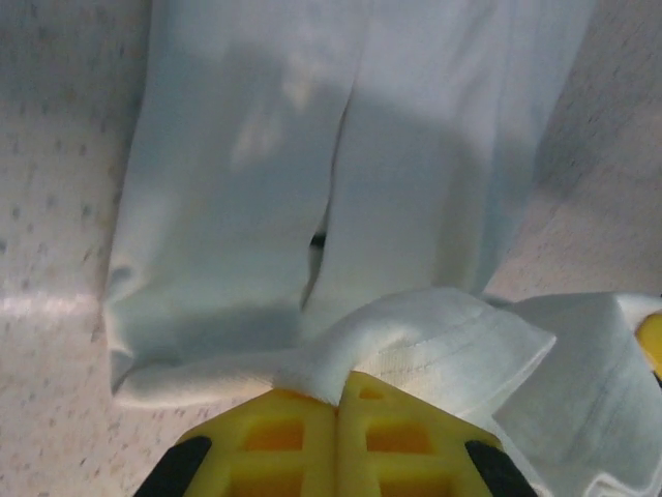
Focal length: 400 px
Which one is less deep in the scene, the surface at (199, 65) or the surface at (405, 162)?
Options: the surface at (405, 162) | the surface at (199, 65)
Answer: the surface at (199, 65)
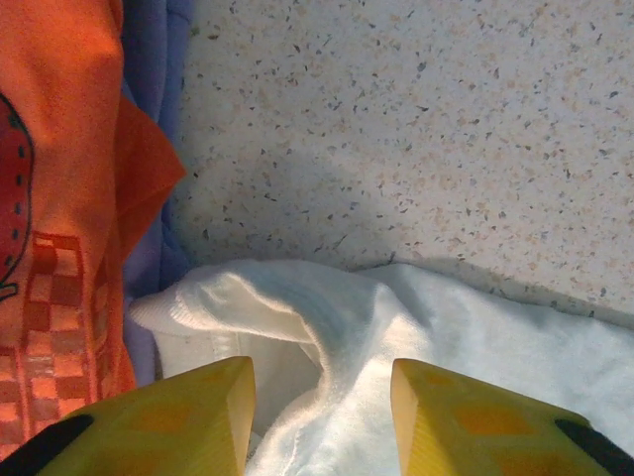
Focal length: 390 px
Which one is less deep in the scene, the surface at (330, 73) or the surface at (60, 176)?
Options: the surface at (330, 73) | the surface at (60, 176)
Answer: the surface at (60, 176)
